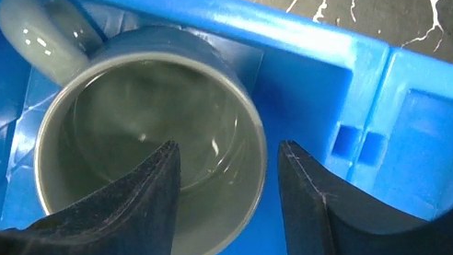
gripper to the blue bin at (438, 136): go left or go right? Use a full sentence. The side of the gripper that the blue bin at (438, 136) is on is the right.
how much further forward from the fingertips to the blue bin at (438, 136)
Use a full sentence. Moving straight along its axis, the tool tip reaches the level of the blue bin at (438, 136) after 68 millimetres.
